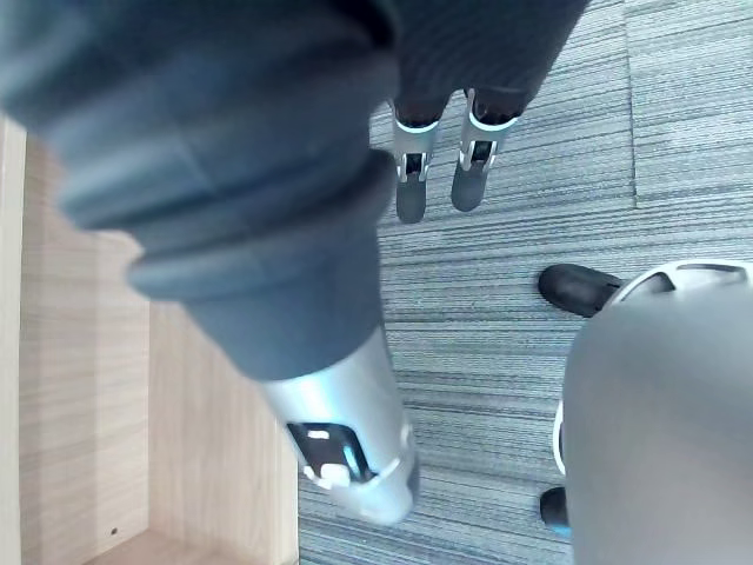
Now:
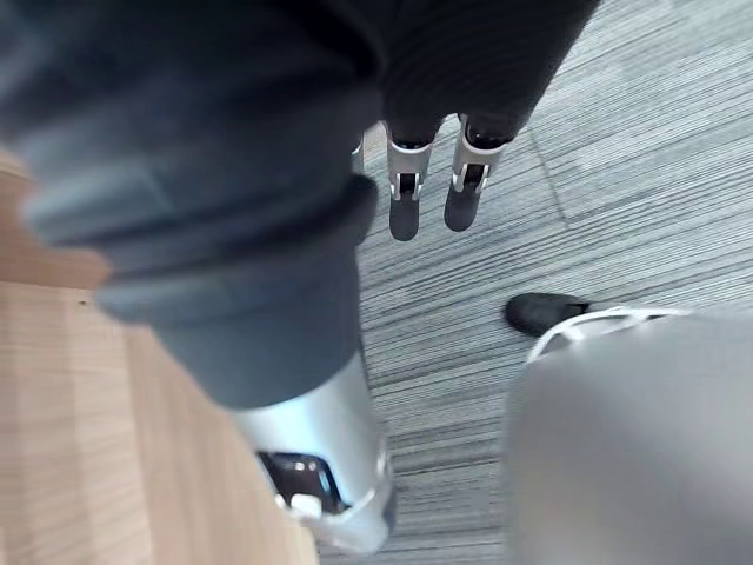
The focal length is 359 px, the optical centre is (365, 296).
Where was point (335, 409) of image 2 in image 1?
moved
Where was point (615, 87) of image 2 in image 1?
[736, 62]
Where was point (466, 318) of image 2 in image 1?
[499, 276]
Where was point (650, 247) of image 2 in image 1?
[712, 246]
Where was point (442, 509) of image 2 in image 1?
[425, 443]
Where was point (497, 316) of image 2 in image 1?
[530, 279]
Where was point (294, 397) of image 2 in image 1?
moved
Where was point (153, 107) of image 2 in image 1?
on the gripper
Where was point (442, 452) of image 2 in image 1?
[438, 395]
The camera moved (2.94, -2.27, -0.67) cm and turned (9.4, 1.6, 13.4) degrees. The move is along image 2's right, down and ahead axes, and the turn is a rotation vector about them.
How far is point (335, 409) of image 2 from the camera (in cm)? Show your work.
Match in image 1: it moved, so can't triangulate
Estimated depth ~ 10.1 cm
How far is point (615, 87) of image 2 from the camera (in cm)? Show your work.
Match in image 1: (736, 62)
Lens distortion: too large to triangulate
Estimated depth ~ 53.8 cm
